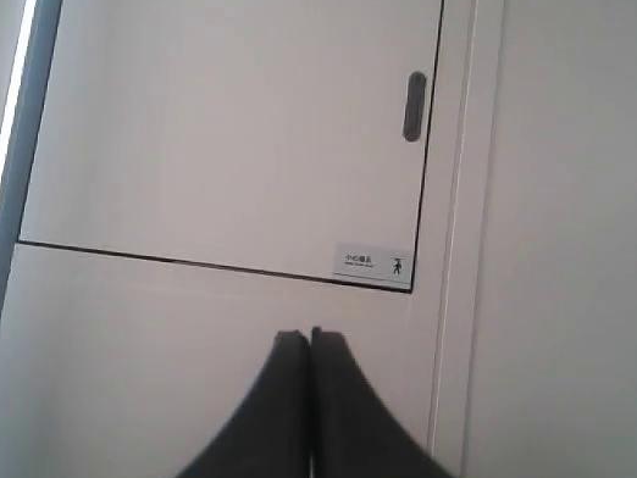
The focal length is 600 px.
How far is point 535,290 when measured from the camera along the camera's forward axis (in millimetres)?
621

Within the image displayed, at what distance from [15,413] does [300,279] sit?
30.6 centimetres

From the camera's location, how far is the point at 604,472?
0.609 m

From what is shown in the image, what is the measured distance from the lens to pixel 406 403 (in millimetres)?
600

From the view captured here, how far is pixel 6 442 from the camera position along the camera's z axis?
1.924 ft

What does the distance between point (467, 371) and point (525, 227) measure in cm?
15.8

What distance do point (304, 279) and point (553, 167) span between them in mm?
284

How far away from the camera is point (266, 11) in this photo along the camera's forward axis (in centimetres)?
63.6

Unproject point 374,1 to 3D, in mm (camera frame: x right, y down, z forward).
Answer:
(60, -256, 642)

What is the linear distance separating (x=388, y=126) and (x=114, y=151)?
0.287m

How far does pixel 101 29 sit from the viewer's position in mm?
625

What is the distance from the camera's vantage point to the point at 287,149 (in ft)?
2.039

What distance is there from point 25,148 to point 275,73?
26.7cm

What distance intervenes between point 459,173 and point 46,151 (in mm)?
427

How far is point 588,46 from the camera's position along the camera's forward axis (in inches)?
25.55

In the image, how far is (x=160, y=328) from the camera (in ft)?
1.966

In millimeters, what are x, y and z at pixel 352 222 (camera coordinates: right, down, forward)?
(34, -17, 615)

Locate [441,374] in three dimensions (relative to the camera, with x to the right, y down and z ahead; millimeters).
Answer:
(121, 134, 606)
